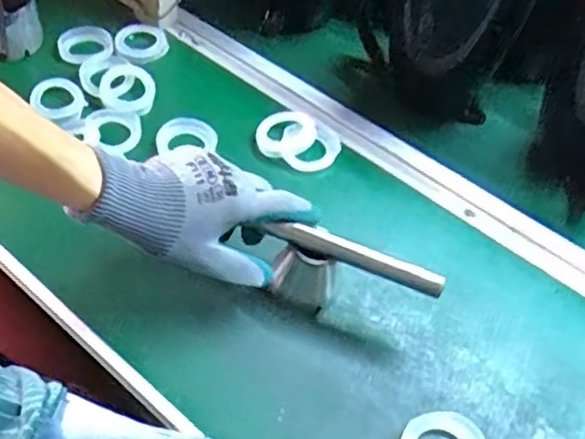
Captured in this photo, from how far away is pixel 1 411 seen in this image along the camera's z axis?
37.4cm

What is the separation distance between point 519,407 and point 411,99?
1.254 feet

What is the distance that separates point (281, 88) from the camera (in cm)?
73.1

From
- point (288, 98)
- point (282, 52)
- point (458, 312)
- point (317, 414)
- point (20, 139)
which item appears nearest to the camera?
point (20, 139)

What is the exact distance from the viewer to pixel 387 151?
687 mm

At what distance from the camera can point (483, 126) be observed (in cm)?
76.1

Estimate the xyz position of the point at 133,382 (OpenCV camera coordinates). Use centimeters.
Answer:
(-12.4, 12.6, 49.0)

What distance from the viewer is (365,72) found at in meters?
0.789

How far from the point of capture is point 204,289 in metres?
0.565

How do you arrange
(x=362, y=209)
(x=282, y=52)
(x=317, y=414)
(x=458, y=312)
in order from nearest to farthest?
(x=317, y=414) < (x=458, y=312) < (x=362, y=209) < (x=282, y=52)

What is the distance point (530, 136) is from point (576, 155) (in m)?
0.050

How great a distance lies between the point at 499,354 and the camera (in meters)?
0.558

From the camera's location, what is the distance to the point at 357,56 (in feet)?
2.596

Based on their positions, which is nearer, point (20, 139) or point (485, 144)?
point (20, 139)

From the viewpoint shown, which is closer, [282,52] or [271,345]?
[271,345]

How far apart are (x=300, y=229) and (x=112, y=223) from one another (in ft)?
0.489

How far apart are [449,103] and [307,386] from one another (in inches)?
15.69

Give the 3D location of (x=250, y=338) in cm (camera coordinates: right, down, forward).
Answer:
(-3.6, 10.0, 54.2)

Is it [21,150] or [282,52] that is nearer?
[21,150]

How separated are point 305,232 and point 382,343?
0.373 feet

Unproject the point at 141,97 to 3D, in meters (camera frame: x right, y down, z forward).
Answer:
(-0.156, -0.124, 0.671)

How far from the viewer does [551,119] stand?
721 mm

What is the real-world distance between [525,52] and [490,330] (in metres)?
0.297
